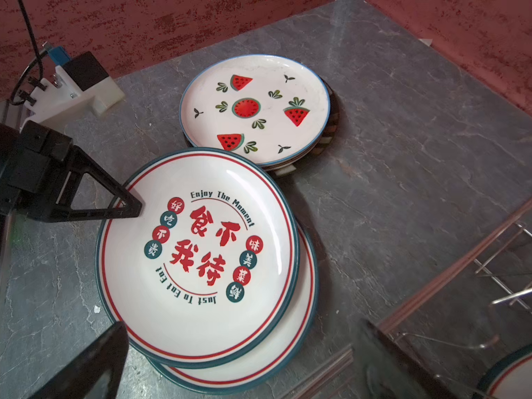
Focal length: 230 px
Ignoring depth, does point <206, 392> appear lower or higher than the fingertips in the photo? Lower.
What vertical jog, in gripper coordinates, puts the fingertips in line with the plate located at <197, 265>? Down by 7.9 cm.
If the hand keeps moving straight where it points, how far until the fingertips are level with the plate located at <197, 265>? 13.1 cm.
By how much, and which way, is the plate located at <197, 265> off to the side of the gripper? Left by 3.9 cm.
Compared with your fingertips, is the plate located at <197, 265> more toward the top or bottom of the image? Top.
